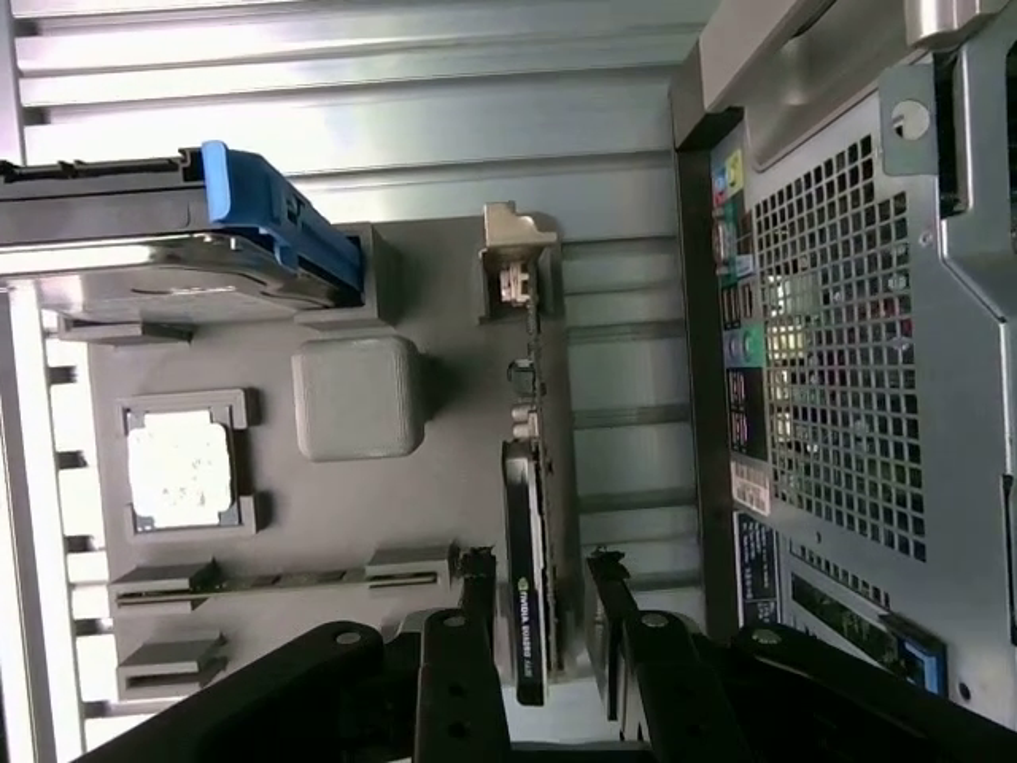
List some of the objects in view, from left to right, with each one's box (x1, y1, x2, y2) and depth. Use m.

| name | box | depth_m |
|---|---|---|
| gray component tray | [89, 216, 582, 671] | 0.286 |
| silver CPU chip | [129, 410, 238, 531] | 0.269 |
| gray rounded square block | [292, 337, 427, 463] | 0.146 |

